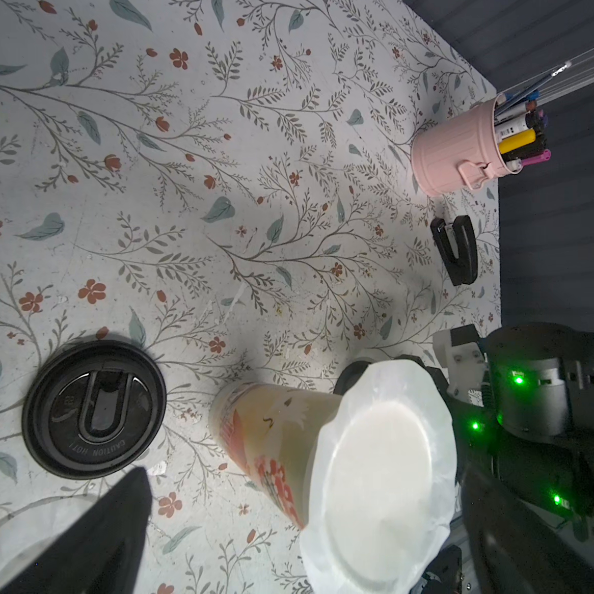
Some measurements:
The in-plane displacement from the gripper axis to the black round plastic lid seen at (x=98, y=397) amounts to 5.5in to the left and 3.1in down.
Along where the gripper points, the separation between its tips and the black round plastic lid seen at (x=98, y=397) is 4.5in.
